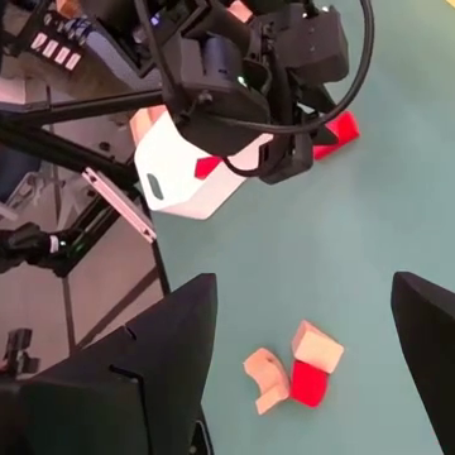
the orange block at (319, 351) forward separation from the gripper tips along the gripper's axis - 24.1 centimeters
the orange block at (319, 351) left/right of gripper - Right
